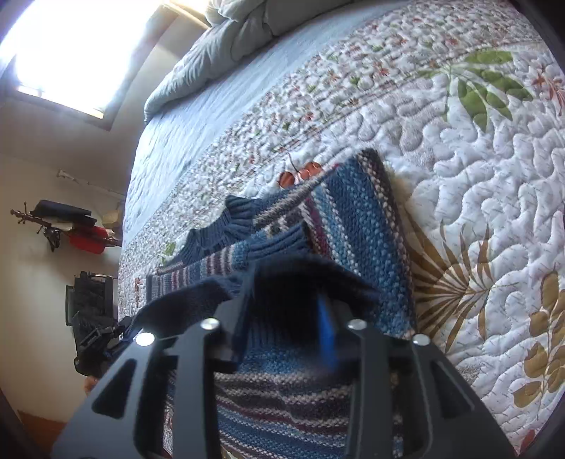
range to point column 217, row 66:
18.6in
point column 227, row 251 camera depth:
9.2in
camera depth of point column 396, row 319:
4.0in
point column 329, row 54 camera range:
8.6in
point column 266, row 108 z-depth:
11.5in
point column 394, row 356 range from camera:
2.4in
